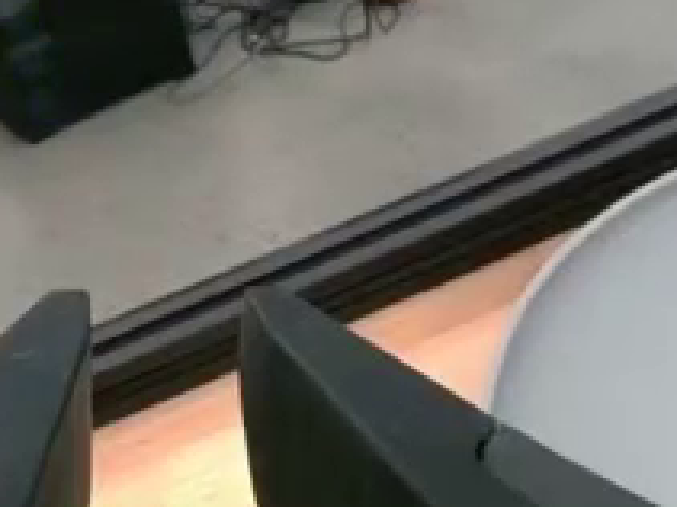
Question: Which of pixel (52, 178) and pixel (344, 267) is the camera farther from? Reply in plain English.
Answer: It would be pixel (52, 178).

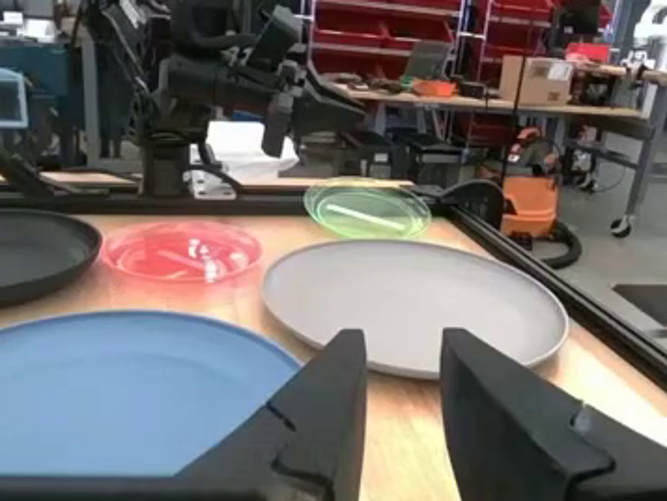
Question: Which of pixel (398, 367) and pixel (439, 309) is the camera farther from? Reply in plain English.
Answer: It would be pixel (439, 309).

